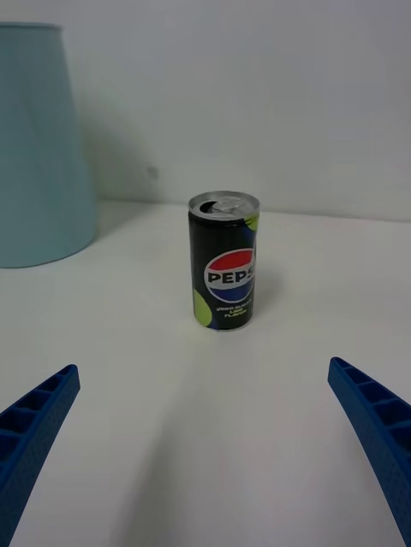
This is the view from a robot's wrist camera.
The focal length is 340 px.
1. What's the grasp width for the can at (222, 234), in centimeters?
The estimated width of the can at (222, 234) is 4.8 centimeters.
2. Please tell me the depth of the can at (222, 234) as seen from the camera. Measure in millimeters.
The distance from the camera to the can at (222, 234) is 231 millimeters.
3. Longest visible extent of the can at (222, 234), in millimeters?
Tip to tip, the can at (222, 234) measures about 111 millimeters.
